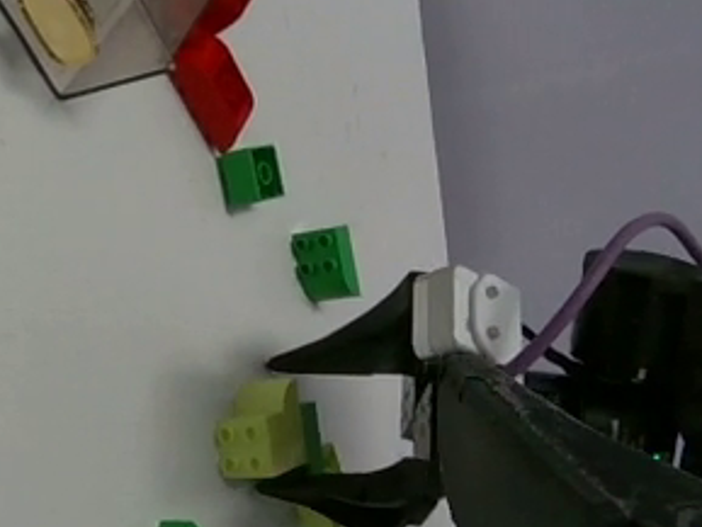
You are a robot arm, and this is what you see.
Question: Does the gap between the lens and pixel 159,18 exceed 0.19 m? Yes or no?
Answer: yes

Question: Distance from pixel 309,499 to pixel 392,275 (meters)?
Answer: 0.275 m

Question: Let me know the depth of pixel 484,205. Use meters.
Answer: 0.926 m

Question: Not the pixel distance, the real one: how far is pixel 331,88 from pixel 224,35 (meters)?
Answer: 0.143 m

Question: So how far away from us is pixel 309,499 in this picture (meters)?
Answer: 0.512 m

